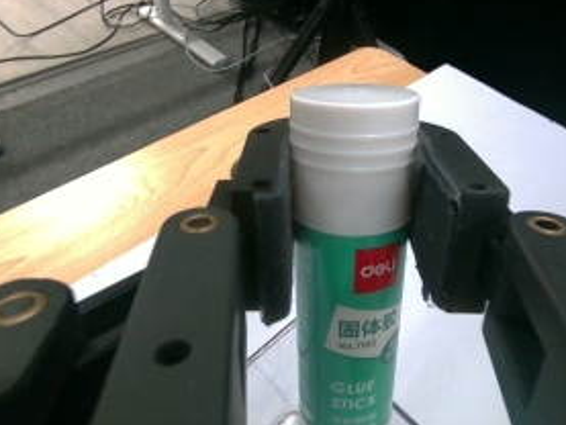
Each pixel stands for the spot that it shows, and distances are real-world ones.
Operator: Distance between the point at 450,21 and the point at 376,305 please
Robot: 1.233 m.
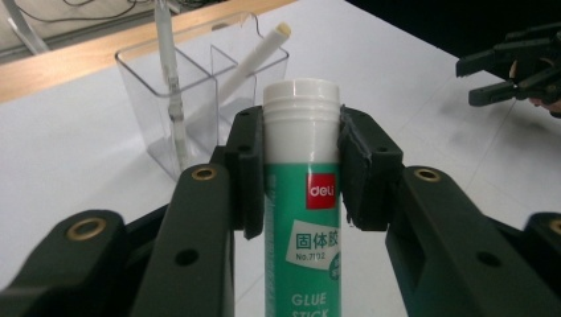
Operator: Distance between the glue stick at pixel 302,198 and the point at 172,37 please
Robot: 0.182 m.
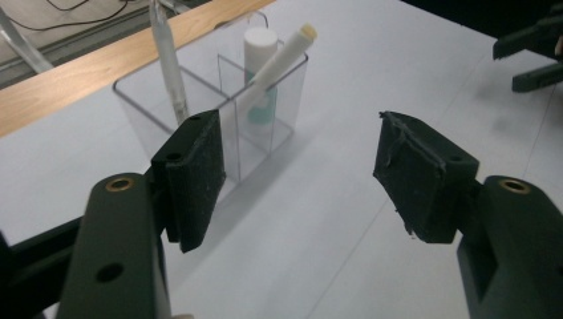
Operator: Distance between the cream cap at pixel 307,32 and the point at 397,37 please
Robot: 0.311 m.
